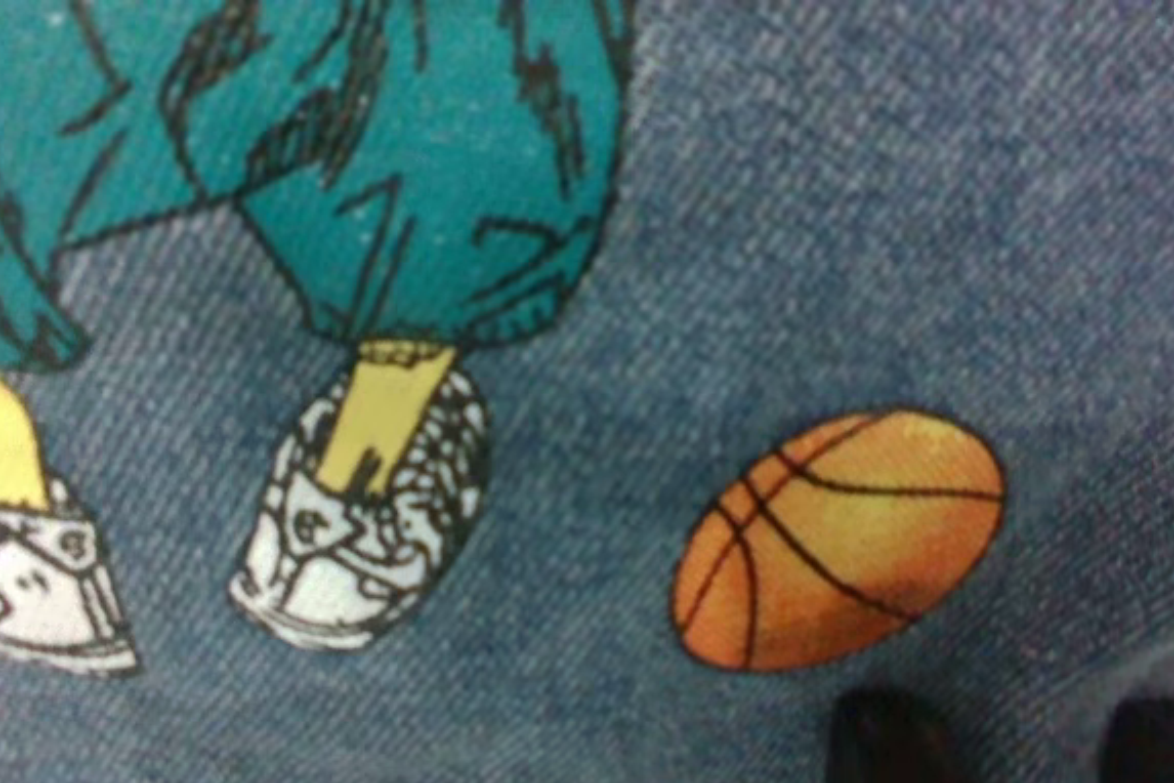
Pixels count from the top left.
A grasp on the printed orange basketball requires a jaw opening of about 2.9 centimeters.
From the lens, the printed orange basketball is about 10.2 centimeters away.
